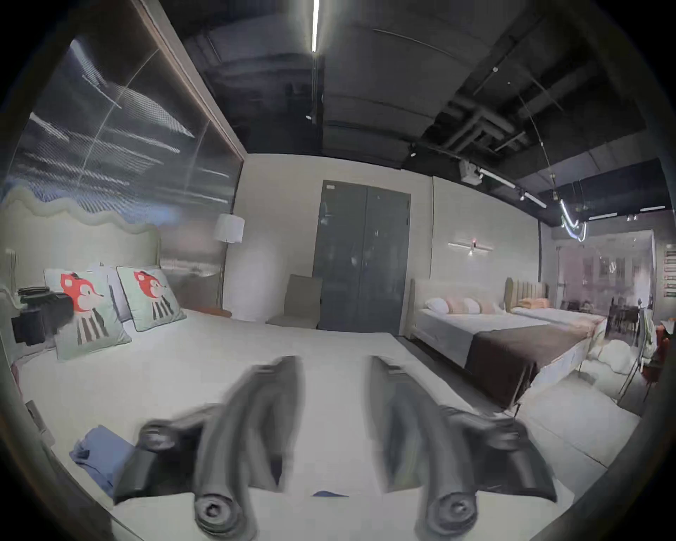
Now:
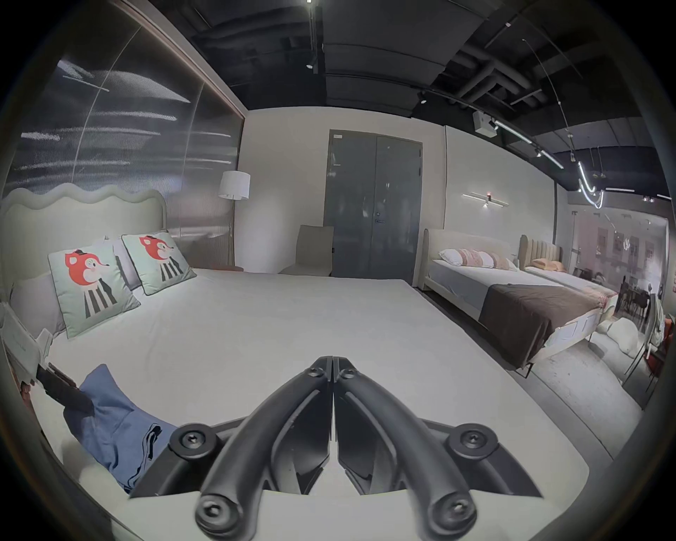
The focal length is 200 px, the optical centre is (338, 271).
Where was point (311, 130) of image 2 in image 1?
[305, 179]
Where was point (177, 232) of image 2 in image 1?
[170, 264]
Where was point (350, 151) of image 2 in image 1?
[341, 201]
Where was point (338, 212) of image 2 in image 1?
[328, 262]
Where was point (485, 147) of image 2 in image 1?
[470, 194]
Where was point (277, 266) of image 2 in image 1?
[265, 315]
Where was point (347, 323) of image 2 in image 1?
[334, 379]
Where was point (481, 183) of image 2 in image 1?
[467, 230]
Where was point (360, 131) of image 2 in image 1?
[352, 182]
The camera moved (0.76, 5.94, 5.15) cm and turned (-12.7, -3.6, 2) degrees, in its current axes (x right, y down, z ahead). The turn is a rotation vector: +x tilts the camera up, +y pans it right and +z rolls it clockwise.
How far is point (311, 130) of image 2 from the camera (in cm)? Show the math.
In image 1: (305, 179)
Lens distortion: too large to triangulate
Depth by eye ~ 247.6 cm
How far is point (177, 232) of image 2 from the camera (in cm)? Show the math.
In image 1: (170, 264)
Lens distortion: too large to triangulate
Depth by eye ~ 151.4 cm
